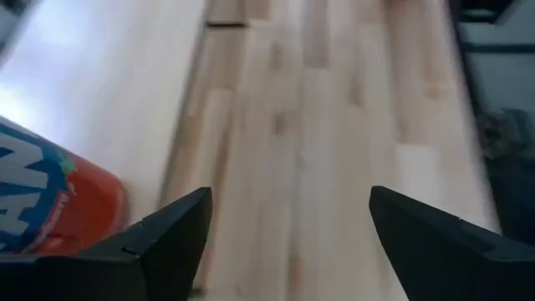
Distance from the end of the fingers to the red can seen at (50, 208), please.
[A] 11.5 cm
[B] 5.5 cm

A

